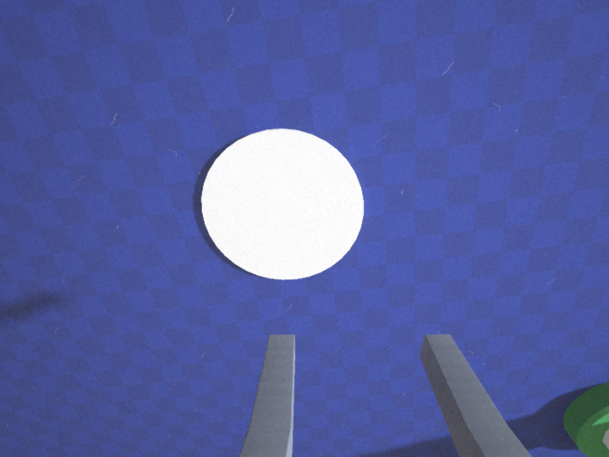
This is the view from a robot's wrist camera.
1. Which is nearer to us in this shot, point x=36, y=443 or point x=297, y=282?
Point x=297, y=282 is in front.
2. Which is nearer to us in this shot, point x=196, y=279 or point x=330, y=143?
Point x=330, y=143 is in front.
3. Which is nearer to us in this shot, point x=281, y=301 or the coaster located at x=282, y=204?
The coaster located at x=282, y=204 is in front.
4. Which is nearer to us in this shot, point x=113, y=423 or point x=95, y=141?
Point x=95, y=141 is in front.
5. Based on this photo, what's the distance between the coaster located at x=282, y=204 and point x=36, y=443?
My estimate is 14.5 inches.
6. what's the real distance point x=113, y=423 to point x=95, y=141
The distance is about 10.8 inches.
